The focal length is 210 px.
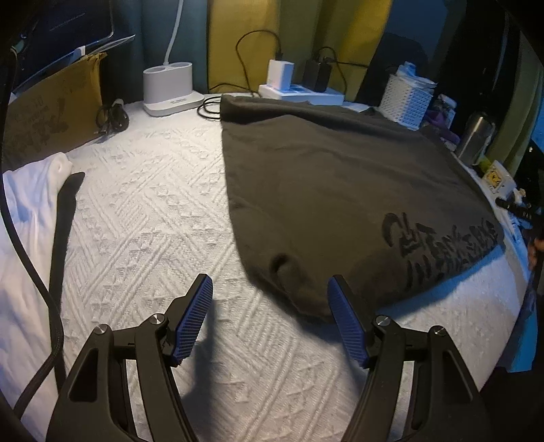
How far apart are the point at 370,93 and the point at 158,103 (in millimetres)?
489

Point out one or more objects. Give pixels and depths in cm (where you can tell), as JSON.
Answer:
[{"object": "black sock", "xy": [65, 218]}, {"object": "white garment", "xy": [31, 218]}, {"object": "white textured cloth", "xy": [153, 218], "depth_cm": 14.9}, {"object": "dark grey-brown shirt", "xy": [333, 190], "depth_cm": 17.2}]

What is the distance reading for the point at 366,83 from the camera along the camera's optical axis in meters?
0.389

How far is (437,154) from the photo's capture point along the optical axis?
29.3cm

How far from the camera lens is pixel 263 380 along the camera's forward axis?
9.1 cm

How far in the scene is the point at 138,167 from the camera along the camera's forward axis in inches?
7.18

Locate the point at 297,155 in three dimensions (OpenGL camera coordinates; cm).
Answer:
(2.8, 7.0, -20.4)

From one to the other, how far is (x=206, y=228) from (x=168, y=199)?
0.158 ft

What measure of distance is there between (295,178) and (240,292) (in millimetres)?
109

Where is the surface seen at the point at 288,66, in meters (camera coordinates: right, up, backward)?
(0.032, 0.280, -0.291)

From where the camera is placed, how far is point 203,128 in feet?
0.803

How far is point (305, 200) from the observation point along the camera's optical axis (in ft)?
0.541

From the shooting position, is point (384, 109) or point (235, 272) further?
point (384, 109)

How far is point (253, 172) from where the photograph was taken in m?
0.190

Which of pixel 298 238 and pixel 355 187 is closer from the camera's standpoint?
pixel 298 238

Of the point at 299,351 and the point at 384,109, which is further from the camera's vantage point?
the point at 384,109

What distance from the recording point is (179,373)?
86 mm

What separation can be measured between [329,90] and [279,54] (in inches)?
5.79
